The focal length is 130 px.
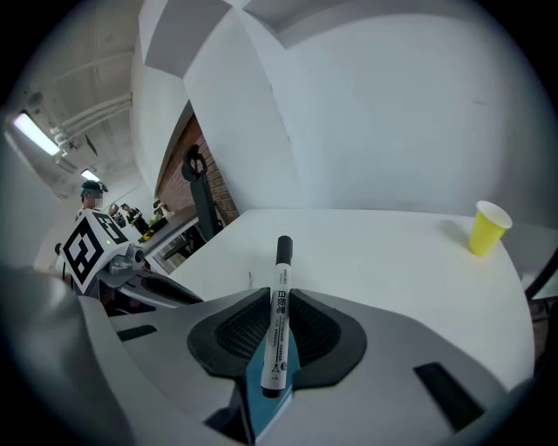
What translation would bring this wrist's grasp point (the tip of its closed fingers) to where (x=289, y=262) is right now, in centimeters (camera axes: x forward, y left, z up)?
(1.7, -1.5, 1.8)

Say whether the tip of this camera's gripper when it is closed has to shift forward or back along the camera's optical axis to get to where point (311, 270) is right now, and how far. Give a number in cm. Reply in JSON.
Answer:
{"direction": "forward", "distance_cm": 11.2}

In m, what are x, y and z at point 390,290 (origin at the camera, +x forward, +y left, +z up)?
(0.140, -0.151, -0.089)

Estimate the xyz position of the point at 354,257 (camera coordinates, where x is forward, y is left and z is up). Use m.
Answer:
(0.208, -0.128, -0.055)

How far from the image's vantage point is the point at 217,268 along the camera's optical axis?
0.983ft

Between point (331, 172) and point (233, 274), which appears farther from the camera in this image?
point (331, 172)

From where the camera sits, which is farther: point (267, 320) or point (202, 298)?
point (202, 298)

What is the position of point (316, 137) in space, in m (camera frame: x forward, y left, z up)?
(0.389, -0.120, 0.298)

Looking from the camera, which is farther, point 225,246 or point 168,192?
point 168,192

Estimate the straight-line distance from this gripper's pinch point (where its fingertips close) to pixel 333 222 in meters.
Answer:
0.247

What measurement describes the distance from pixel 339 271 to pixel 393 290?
0.282 feet

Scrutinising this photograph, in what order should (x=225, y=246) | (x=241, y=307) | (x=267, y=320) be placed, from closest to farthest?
(x=241, y=307) < (x=267, y=320) < (x=225, y=246)

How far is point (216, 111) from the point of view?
35.1 cm

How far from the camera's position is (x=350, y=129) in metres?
0.336

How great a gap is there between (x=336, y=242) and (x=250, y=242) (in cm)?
21.5

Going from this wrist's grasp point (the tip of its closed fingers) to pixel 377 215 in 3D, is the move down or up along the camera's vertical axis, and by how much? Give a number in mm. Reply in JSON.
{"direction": "up", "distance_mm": 76}

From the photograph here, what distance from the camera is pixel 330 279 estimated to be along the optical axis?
0.194 m

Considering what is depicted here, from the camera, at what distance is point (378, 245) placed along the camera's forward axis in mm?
207

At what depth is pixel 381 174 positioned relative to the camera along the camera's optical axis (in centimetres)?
36.3

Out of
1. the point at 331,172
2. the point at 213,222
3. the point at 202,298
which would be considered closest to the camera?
the point at 202,298

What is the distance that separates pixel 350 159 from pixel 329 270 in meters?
0.387

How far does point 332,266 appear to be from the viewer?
0.210 meters

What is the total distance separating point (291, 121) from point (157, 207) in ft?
10.406

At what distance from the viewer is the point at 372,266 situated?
0.182 m

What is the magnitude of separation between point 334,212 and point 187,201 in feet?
6.416

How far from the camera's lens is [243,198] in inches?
21.56

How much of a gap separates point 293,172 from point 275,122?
0.140m
